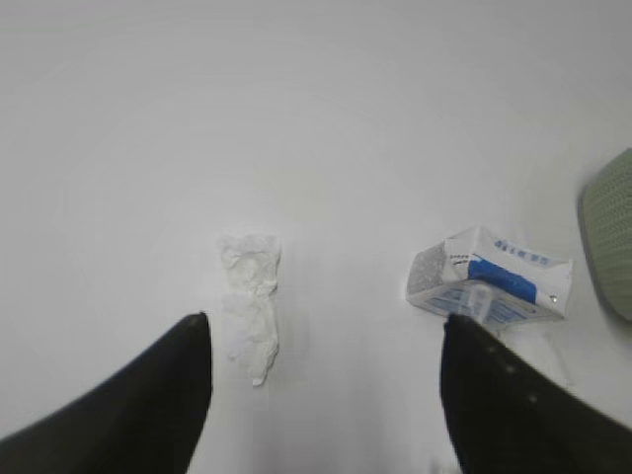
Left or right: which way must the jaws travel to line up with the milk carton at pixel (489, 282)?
Right.
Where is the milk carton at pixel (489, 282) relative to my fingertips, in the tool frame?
Right by 93 mm, then down by 55 mm, then forward by 144 mm.
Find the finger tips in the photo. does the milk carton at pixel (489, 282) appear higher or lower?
Higher.
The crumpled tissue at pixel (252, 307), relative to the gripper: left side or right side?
Left.
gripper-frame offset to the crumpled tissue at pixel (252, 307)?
Left by 50 mm, then down by 102 mm, then forward by 196 mm.
